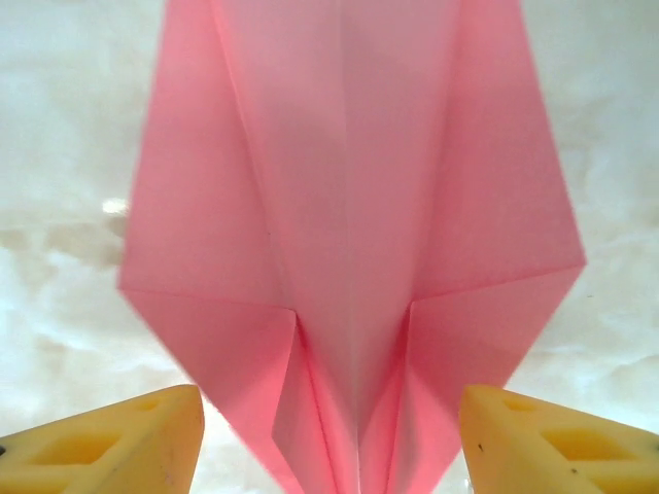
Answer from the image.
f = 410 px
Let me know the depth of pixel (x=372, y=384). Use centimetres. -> 12.0 centimetres
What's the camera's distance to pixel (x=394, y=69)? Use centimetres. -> 12.0 centimetres
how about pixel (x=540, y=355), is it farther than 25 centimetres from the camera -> no
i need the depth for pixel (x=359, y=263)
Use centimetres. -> 12.3 centimetres
